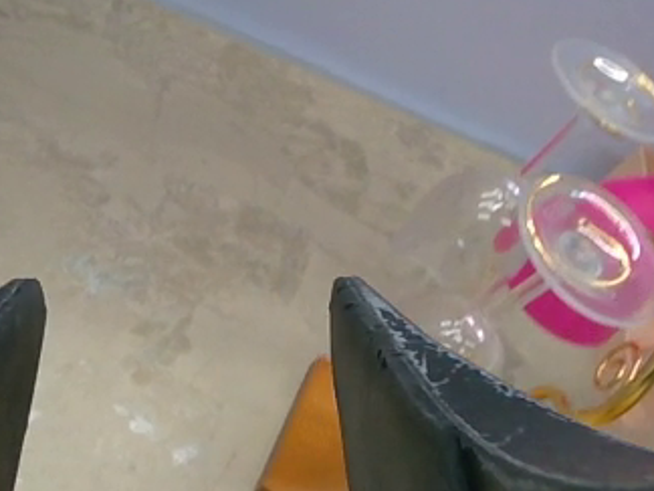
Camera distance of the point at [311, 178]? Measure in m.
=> That's 0.763 m.
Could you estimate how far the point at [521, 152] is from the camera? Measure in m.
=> Roughly 0.952 m from the viewpoint.
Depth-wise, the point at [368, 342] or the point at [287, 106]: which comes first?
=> The point at [368, 342] is nearer the lens.
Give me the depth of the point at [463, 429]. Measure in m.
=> Looks like 0.085 m.
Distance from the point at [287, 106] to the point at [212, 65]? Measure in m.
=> Somewhere around 0.088 m.
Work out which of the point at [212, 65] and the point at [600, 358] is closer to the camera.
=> The point at [600, 358] sits closer.
